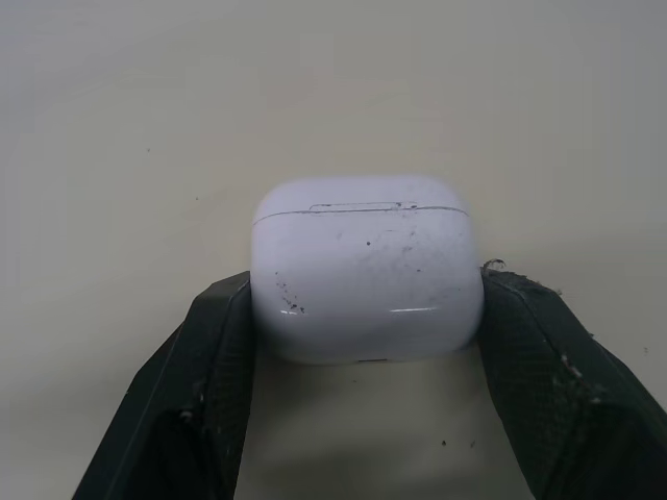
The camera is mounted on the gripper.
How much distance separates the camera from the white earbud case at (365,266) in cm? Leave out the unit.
8.2
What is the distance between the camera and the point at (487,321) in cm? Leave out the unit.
8.7
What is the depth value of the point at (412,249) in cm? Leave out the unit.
8.4
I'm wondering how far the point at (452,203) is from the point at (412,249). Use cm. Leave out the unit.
1.7
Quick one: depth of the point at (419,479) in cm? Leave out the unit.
8.8
